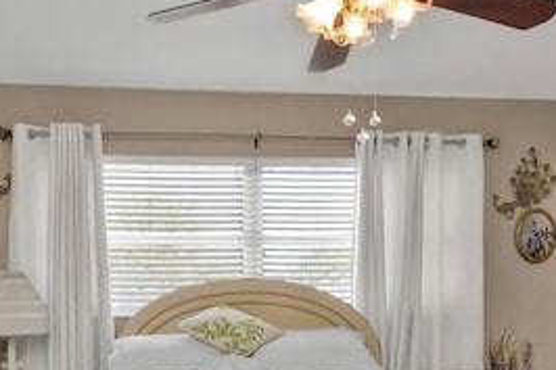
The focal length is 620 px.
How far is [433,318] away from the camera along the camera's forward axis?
3.86m

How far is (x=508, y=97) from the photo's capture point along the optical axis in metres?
4.29

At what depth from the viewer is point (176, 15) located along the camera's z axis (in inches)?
81.0

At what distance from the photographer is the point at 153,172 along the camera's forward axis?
12.9 feet

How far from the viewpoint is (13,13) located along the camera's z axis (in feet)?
9.60

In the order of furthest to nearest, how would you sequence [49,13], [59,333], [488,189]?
[488,189], [59,333], [49,13]

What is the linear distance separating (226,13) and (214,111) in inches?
44.0

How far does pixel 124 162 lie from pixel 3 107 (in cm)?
79

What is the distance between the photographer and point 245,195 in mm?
3989

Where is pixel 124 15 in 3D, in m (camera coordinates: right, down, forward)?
(-0.70, -0.75, 2.96)

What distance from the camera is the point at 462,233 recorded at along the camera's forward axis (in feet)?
13.1

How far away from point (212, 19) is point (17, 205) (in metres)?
1.66

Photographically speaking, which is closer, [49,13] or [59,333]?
[49,13]

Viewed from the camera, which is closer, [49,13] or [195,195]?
[49,13]

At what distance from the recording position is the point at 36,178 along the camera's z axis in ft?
12.4

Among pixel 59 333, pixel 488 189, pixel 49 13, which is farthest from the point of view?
pixel 488 189

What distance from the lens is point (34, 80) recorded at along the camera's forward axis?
383 cm

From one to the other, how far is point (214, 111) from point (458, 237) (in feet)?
5.76

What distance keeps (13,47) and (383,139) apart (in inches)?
86.3

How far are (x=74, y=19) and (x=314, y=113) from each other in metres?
1.66

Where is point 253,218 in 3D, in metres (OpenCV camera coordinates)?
(-0.16, 0.23, 3.97)

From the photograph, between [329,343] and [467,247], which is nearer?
[329,343]

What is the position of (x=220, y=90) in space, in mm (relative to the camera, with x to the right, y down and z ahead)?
(-367, -568, 4054)
